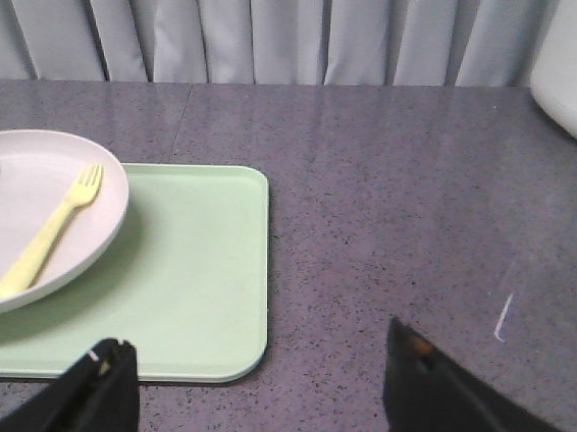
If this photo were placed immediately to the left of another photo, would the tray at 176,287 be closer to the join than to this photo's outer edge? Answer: no
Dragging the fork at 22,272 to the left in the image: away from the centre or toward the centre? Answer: away from the centre
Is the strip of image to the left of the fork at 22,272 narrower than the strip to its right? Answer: yes
